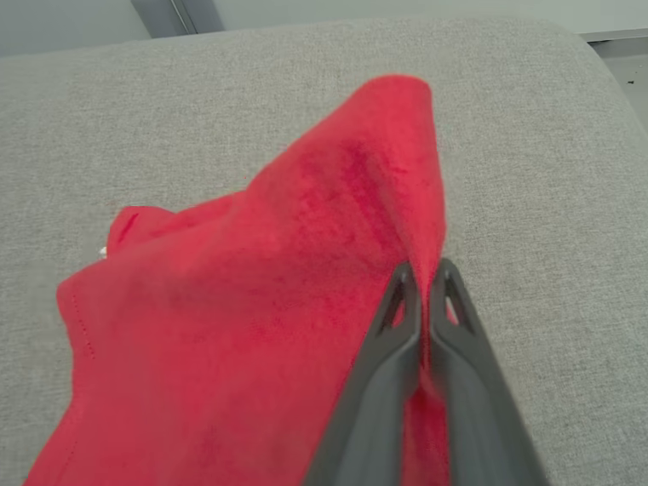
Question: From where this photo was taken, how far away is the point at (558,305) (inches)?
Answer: ~8.4 inches

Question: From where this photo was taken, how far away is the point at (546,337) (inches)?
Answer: ~8.2 inches

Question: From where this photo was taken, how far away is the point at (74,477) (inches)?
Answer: ~7.3 inches

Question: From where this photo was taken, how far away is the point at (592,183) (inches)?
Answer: ~9.9 inches

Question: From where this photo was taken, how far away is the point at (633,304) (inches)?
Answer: ~8.3 inches

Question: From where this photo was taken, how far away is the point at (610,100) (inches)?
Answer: ~11.6 inches

